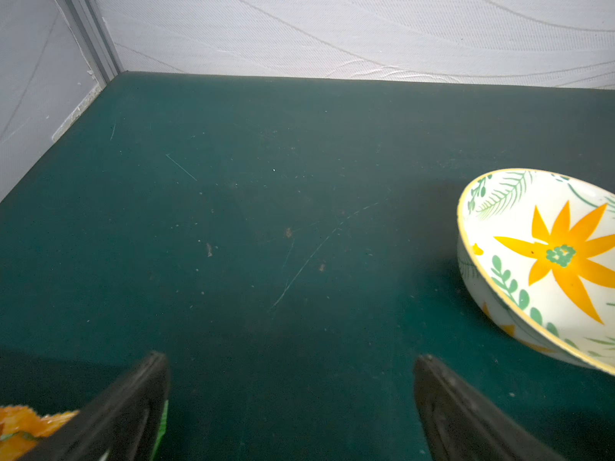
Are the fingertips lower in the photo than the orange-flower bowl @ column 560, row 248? yes
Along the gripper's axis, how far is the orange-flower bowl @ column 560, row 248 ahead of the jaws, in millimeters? 89
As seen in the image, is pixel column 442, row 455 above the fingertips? no
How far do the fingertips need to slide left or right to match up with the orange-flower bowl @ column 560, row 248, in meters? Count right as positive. 0.186
